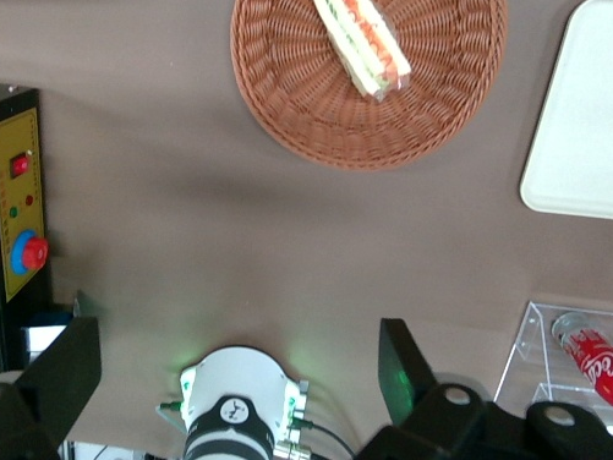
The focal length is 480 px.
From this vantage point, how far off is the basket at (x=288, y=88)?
57.4 centimeters

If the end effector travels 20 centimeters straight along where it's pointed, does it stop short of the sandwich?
Yes

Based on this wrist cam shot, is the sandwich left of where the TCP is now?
No

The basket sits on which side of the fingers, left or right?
Right

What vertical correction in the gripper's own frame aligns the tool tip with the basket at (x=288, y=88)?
Up by 8.4 centimeters

